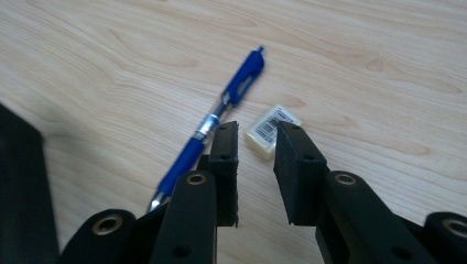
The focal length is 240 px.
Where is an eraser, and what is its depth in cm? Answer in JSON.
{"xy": [271, 132], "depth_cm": 15.0}
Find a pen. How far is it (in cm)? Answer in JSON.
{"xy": [220, 112], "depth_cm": 16.4}
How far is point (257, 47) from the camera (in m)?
0.202
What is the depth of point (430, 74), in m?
0.178
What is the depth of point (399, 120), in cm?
16.2
